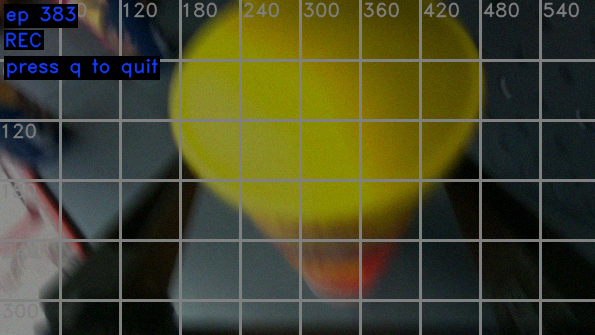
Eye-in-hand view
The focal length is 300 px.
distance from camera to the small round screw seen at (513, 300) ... 8.0 cm
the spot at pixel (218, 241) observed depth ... 26.9 cm
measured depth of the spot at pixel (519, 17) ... 17.2 cm
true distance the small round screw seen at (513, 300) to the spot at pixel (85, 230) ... 33.1 cm
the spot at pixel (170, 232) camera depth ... 9.3 cm
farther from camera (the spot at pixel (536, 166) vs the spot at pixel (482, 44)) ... The spot at pixel (536, 166)
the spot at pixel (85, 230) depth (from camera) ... 28.7 cm
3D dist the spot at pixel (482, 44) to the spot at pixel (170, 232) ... 21.6 cm
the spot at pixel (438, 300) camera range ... 22.6 cm
